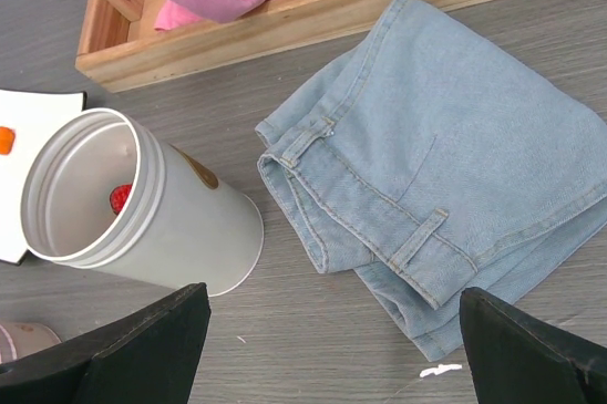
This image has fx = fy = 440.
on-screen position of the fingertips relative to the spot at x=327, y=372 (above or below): above
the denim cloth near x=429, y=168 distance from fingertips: 22.2 cm
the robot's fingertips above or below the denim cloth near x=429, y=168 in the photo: below
